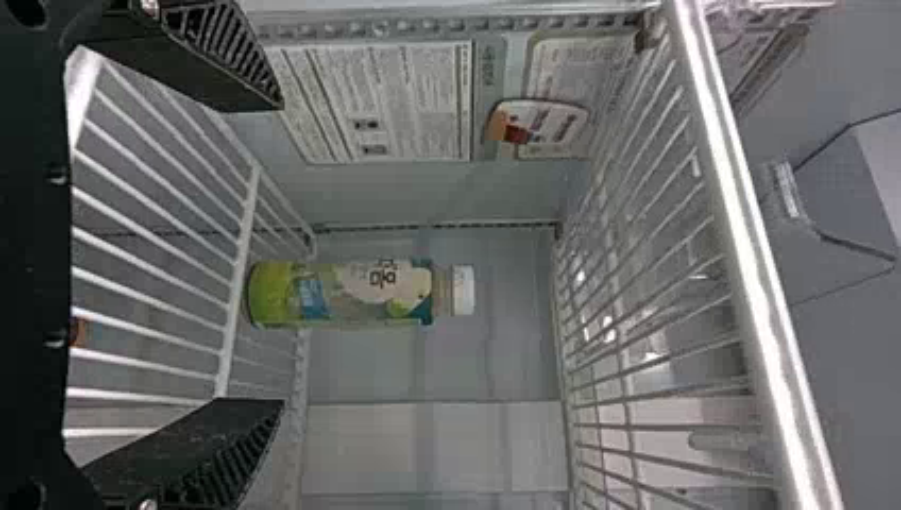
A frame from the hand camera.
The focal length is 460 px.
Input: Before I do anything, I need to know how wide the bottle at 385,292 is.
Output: 5.0 centimeters
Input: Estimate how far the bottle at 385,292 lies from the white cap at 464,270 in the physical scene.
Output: 6.4 centimeters
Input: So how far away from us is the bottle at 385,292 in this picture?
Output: 35.0 centimeters
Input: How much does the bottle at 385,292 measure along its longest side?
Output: 17.5 centimeters
